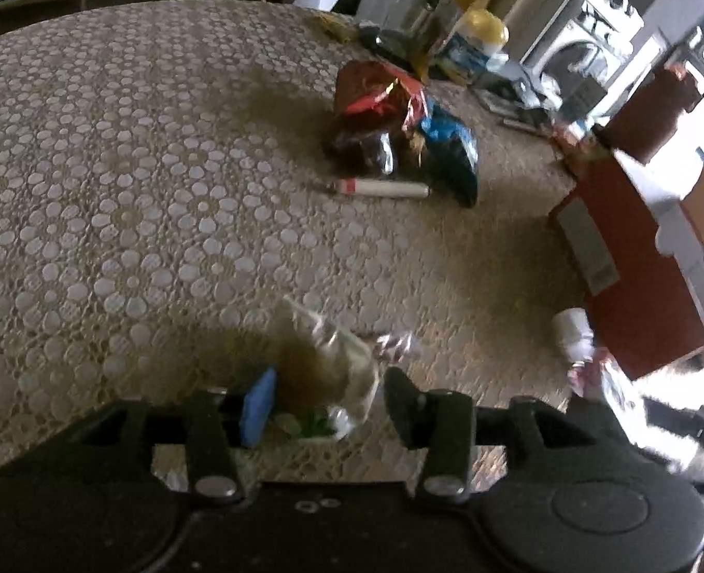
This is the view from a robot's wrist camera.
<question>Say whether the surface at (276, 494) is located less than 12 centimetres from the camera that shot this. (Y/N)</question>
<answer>Y</answer>
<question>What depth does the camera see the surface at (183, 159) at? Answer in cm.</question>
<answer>23.0 centimetres</answer>
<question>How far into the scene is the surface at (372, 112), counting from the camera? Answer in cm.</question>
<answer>27.5 centimetres</answer>
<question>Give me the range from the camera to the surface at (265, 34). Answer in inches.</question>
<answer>14.0 inches</answer>
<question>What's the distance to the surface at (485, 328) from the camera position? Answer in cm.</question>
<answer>25.9 centimetres</answer>
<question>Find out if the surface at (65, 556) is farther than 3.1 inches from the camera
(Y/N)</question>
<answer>N</answer>
